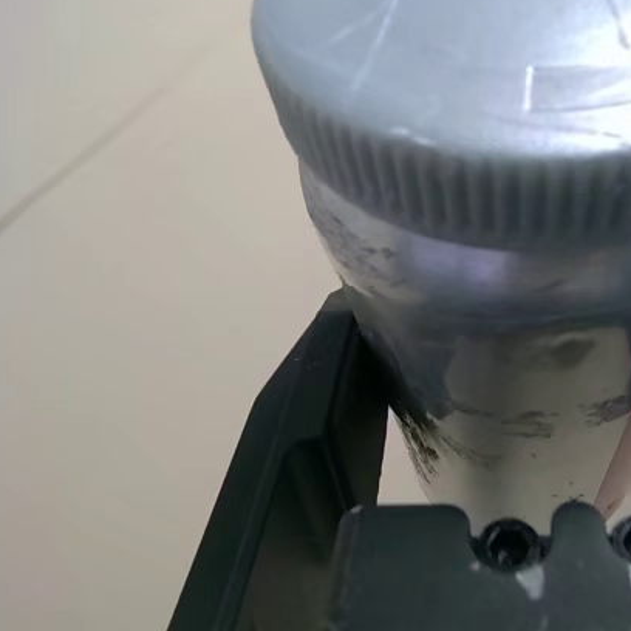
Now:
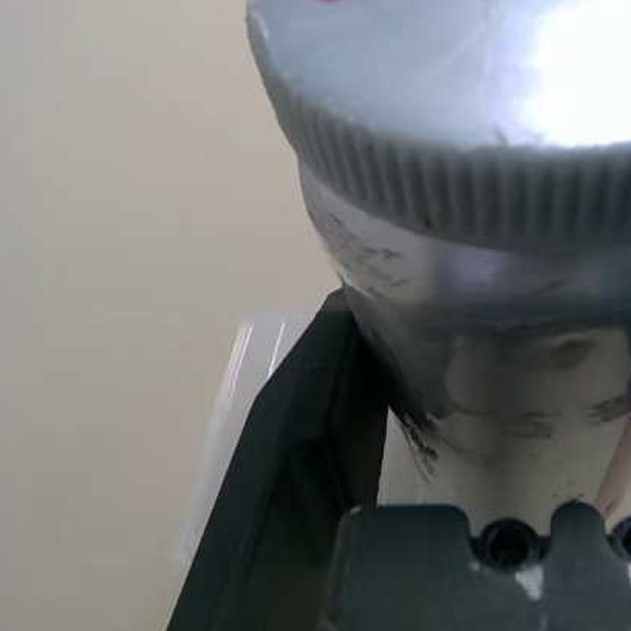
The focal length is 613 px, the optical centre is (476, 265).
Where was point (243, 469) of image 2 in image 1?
on the gripper
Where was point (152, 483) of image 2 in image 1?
hidden
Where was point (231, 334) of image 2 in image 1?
hidden
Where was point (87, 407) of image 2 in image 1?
hidden
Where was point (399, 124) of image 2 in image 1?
moved
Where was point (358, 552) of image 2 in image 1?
on the gripper
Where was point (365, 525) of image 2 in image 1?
on the gripper
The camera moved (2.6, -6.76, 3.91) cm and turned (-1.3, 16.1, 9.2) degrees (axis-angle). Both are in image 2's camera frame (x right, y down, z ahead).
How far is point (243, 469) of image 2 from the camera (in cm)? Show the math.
In image 1: it moves with the camera, so can't triangulate
Estimated depth ≈ 7.6 cm
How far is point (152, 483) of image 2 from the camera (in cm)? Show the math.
In image 1: hidden, so can't triangulate
Estimated depth ≈ 22.5 cm
